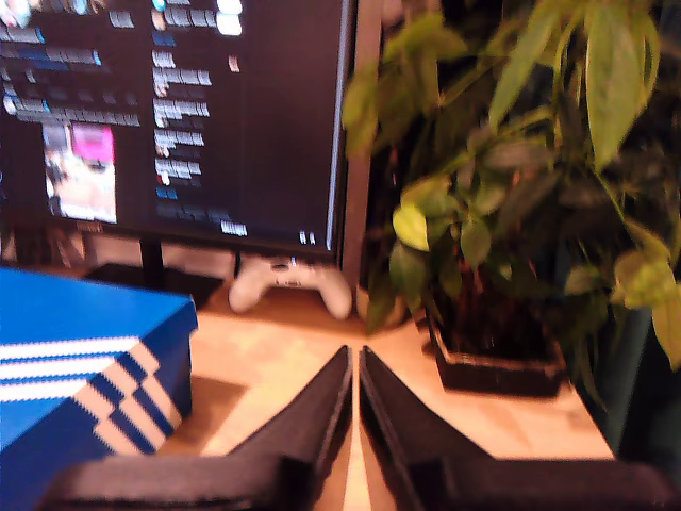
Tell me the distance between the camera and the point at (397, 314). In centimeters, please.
About 61.8 cm
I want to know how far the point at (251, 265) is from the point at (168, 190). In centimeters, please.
About 17.2 cm
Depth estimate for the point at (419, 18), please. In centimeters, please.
About 45.6 cm
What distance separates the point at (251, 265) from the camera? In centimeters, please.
About 65.3 cm
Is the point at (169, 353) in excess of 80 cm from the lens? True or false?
False
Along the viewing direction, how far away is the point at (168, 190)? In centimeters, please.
About 51.6 cm
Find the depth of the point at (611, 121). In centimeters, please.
About 22.7 cm
